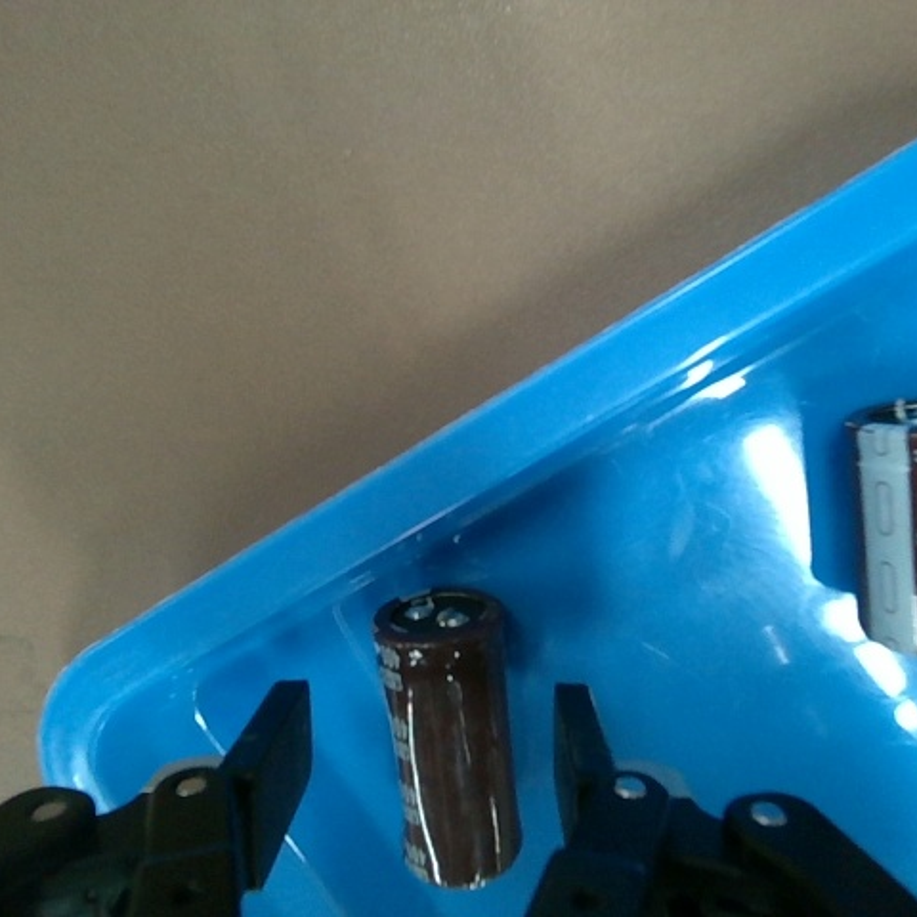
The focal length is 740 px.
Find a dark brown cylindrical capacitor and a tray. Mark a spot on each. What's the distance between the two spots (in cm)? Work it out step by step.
Dark brown cylindrical capacitor: pixel (438, 639), depth ≈ 14.5 cm
Tray: pixel (650, 501), depth ≈ 16.4 cm
Gap in the image plane ≈ 5.3 cm
Depth gap = 16.4 − 14.5 = 1.9 cm
Distance = √(gap in the image plane² + depth gap²) = √(5.3² + 1.9²) = 5.6 cm
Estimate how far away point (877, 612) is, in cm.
14.8
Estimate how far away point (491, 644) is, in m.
0.149
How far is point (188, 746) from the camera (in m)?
0.185
